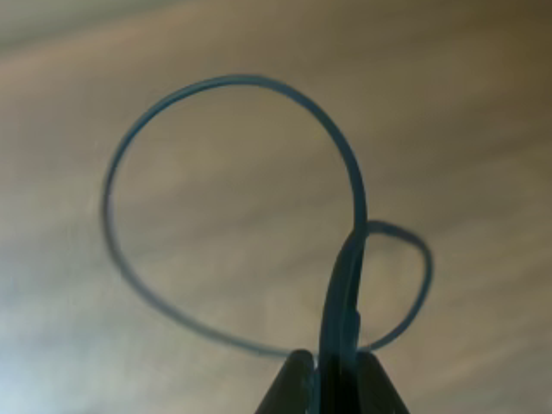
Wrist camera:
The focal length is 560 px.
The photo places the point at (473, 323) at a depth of 384 millimetres.
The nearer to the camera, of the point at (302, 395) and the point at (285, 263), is the point at (302, 395).
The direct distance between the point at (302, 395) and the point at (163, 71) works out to 457 millimetres.
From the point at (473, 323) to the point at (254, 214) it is 180 millimetres.
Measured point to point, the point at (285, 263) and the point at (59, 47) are 296 millimetres apart.
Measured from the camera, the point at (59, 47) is 526 millimetres away.
